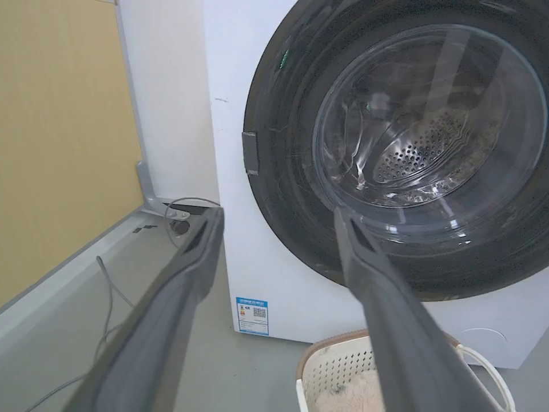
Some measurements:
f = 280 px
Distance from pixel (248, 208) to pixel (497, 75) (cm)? ~40.0 centimetres
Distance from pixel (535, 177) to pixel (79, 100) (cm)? ~102.0 centimetres
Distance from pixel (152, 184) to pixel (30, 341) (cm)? ~62.9 centimetres
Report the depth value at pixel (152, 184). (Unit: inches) ~44.7 inches
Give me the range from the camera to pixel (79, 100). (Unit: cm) ~76.8 centimetres
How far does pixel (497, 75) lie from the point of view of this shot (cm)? ~33.2 centimetres
